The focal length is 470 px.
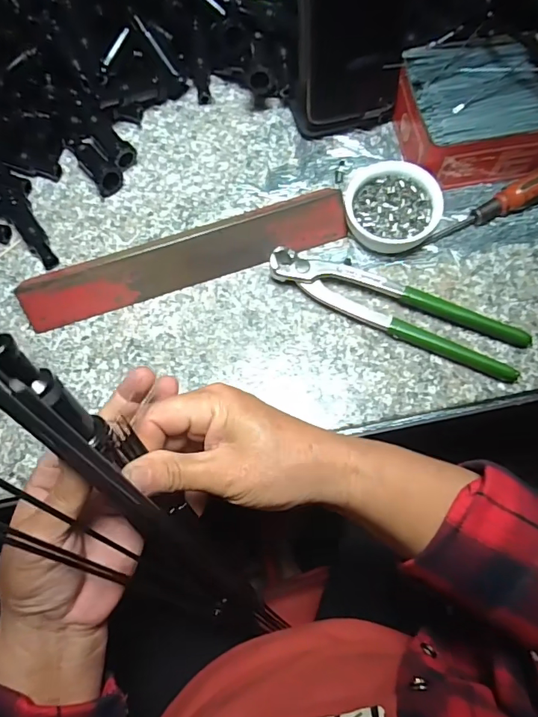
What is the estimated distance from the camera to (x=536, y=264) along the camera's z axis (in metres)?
0.392

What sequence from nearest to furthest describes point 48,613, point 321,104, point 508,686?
point 48,613
point 508,686
point 321,104

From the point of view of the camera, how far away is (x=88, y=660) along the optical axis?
24.8cm

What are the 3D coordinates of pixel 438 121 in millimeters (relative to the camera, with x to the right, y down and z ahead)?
(133, -184, 397)

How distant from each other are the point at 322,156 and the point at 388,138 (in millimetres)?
62

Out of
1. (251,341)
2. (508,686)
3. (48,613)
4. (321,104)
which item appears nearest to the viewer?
(48,613)

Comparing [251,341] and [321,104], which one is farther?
[321,104]

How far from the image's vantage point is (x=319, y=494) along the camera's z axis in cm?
24.5

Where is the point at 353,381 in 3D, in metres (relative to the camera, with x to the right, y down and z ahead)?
(0.063, 0.018, 0.353)

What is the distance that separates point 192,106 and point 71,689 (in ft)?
1.536

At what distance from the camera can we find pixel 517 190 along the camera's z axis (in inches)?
15.50

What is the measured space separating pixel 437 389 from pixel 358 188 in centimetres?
17.3

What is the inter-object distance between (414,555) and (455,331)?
0.593ft

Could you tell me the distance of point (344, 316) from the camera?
37.2cm

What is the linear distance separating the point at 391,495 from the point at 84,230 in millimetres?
327

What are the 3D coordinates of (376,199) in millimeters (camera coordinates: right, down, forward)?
(87, -127, 402)

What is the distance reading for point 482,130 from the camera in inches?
15.33

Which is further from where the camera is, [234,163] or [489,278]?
[234,163]

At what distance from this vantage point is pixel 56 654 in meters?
0.239

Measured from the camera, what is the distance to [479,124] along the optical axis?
1.288 ft

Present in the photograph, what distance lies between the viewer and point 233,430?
24.2 cm

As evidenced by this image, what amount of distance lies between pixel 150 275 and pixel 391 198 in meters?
0.205

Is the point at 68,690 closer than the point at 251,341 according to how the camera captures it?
Yes
